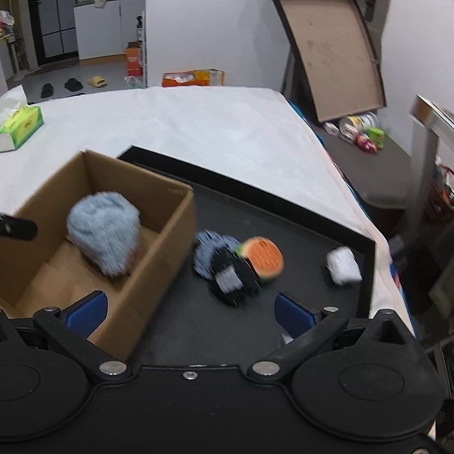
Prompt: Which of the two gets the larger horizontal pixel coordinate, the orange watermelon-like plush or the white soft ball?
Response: The white soft ball

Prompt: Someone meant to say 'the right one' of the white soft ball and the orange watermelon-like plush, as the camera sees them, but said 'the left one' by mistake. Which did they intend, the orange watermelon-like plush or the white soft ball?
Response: The white soft ball

